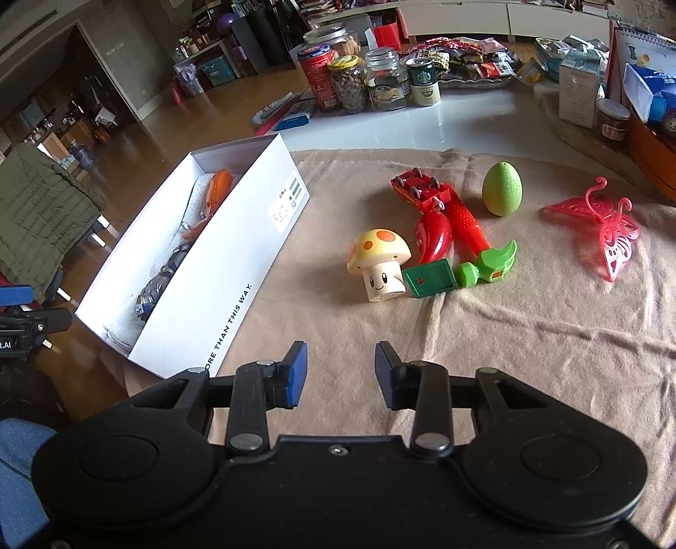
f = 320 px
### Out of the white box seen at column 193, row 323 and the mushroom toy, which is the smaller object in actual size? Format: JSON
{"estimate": "mushroom toy"}

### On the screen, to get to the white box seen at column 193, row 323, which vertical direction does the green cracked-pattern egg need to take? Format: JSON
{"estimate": "down"}

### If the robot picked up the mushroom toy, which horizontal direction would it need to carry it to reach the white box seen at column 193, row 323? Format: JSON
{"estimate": "left"}

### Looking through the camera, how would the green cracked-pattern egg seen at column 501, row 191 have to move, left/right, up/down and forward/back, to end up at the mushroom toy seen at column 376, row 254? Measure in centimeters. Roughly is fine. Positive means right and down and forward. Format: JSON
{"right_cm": -14, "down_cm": 7, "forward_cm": -1}

